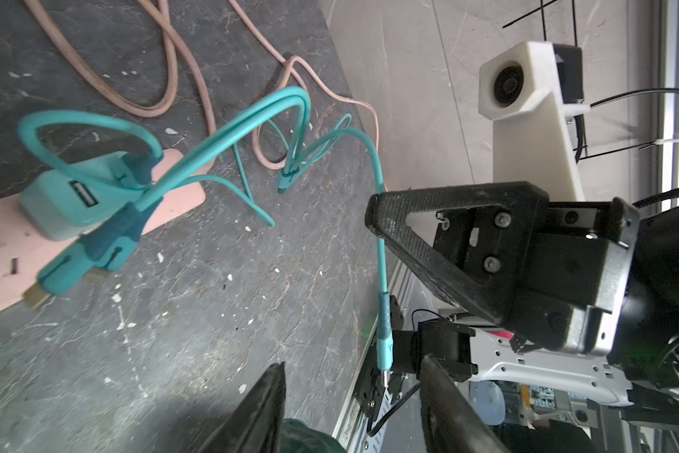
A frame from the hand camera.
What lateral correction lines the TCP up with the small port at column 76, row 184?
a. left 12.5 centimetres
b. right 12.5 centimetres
a
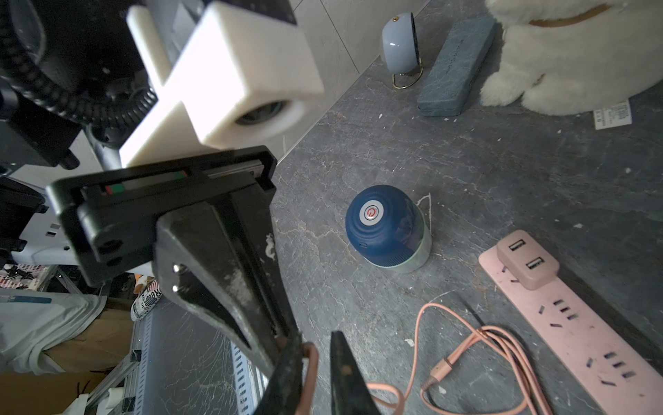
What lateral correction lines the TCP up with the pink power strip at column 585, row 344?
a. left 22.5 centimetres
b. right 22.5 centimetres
b
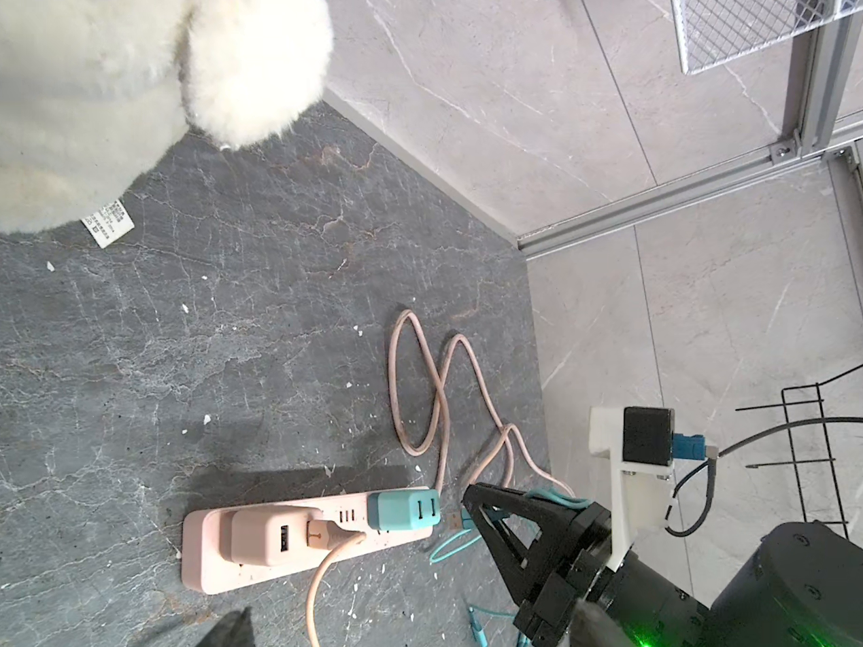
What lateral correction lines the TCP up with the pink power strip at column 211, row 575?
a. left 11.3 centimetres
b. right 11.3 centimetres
a
